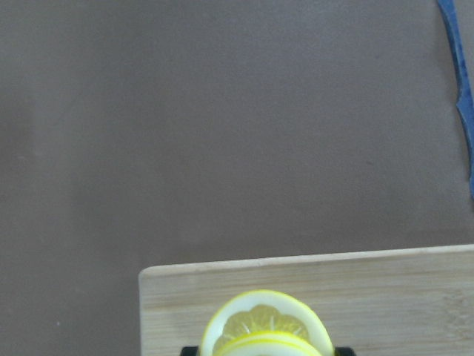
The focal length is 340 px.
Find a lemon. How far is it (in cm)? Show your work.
Pixel: (254, 311)
Edges: (209, 322), (321, 322)
Span in the image = 321 − 209 = 112 px
Physical span ≈ 4.5 cm
Distance from the camera = focal length × physical span ÷ span in the image = 340 × 4.5 ÷ 112 = 13.7 cm
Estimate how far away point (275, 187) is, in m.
0.199
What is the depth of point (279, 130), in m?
0.203
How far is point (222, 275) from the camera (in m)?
0.181
